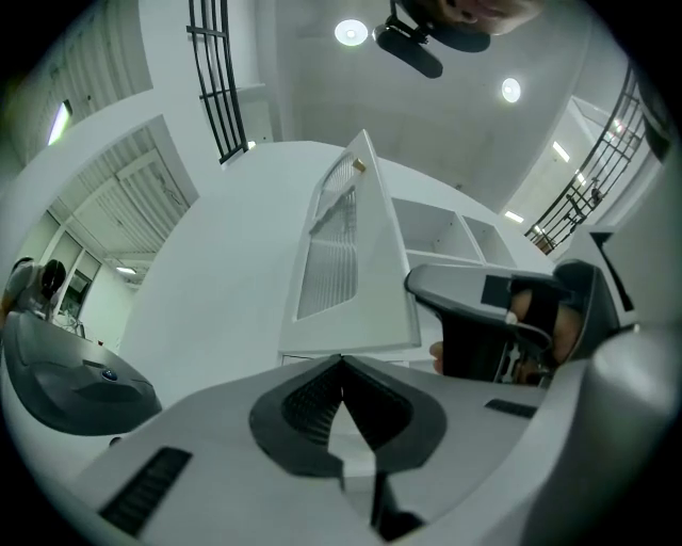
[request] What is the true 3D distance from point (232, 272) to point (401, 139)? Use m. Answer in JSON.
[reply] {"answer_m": 3.90}
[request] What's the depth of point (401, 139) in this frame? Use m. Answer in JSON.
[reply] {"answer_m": 2.67}
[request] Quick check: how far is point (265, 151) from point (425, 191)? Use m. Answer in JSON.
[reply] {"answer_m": 1.91}
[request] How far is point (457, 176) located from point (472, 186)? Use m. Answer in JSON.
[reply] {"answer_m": 0.47}
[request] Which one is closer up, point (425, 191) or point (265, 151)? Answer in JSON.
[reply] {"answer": "point (425, 191)"}
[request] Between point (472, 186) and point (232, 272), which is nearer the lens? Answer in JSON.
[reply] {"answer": "point (232, 272)"}
